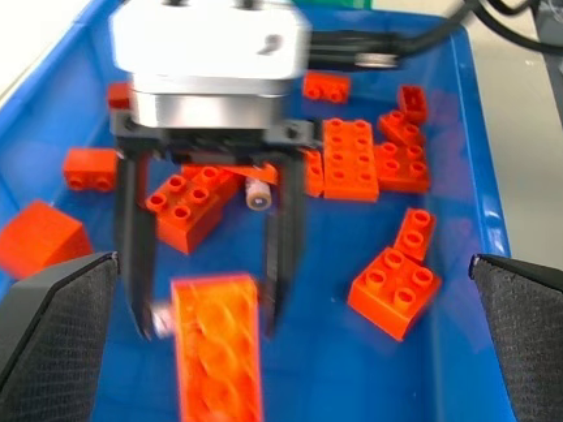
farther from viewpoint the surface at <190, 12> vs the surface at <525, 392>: the surface at <190, 12>
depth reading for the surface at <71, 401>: 7.2 centimetres
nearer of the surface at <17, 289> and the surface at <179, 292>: the surface at <17, 289>
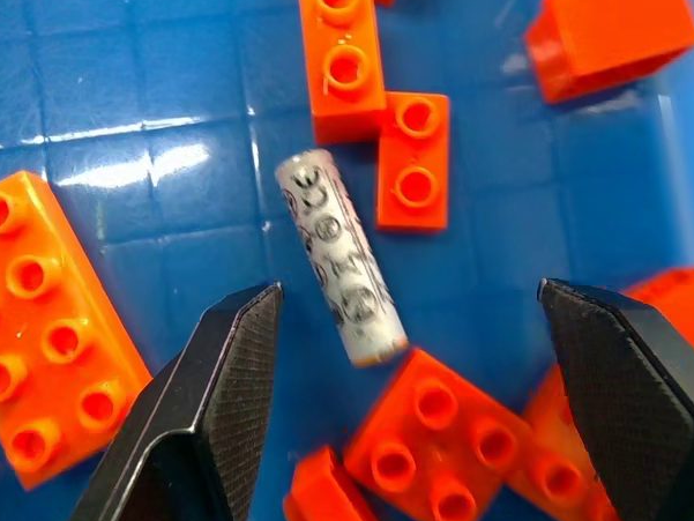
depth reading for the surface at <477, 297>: 11.2 centimetres
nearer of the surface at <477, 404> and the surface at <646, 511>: the surface at <646, 511>
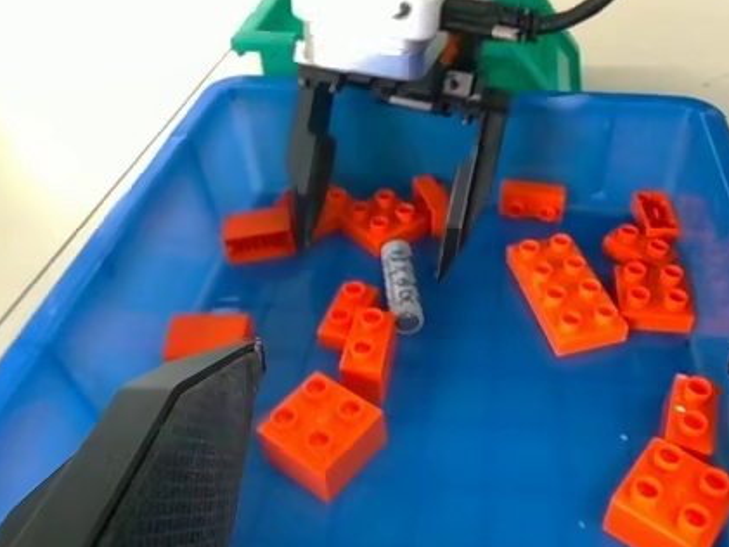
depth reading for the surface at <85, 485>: 6.4 centimetres
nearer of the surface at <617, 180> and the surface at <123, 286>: the surface at <123, 286>
